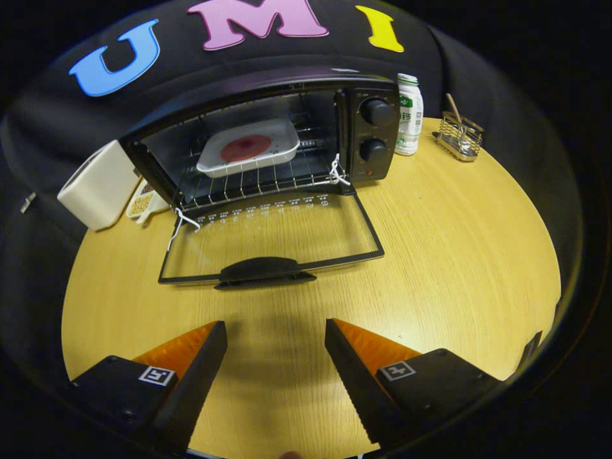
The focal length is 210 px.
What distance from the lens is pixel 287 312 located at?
8.62 inches

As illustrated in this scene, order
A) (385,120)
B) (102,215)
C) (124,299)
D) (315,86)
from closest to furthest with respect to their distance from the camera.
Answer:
(315,86) → (385,120) → (124,299) → (102,215)

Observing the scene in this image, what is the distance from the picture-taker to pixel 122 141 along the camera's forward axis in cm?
15.2

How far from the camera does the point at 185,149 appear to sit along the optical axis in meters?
0.291

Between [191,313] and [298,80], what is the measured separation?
33.4 centimetres

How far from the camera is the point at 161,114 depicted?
15.9cm

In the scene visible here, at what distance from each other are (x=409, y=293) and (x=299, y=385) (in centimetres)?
16.9

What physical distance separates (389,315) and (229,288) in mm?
192

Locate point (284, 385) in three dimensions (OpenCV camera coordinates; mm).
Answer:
(-15, 190, 165)

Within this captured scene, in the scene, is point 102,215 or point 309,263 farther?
point 102,215

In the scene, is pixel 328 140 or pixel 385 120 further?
pixel 328 140

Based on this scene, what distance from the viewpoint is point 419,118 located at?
289 mm

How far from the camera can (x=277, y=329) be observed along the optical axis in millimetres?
207

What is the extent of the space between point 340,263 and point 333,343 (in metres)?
0.105

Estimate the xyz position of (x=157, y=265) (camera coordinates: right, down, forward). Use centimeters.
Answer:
(-23.5, 6.5, 27.3)

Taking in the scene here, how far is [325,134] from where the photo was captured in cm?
27.5

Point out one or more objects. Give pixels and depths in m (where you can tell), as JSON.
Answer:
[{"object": "round reddish food", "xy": [245, 147], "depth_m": 0.276}, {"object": "small wire rack", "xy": [461, 136]}, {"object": "toaster oven door", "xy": [271, 239], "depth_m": 0.281}, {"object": "bottle", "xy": [408, 114], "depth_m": 0.286}, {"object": "white box", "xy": [98, 185]}]

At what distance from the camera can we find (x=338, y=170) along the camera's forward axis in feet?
0.840
